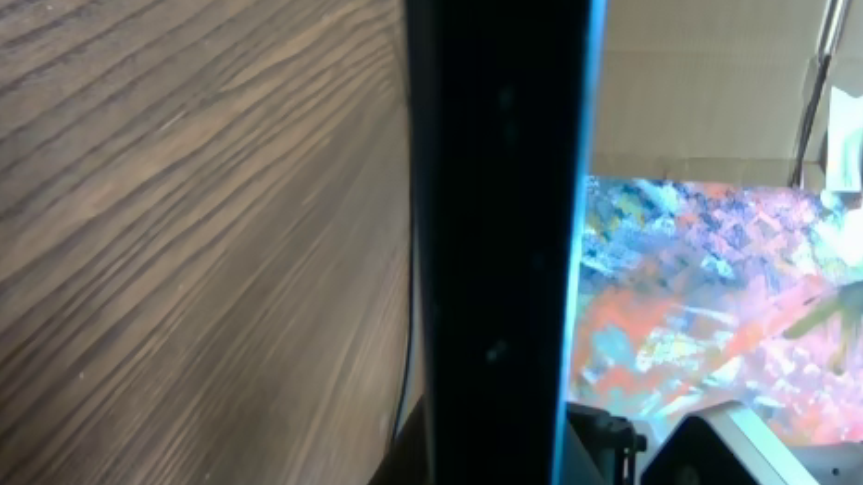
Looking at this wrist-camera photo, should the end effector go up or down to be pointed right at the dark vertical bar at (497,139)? Move up in the image.
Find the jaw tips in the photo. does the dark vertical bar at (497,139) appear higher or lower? The dark vertical bar at (497,139) is higher in the photo.
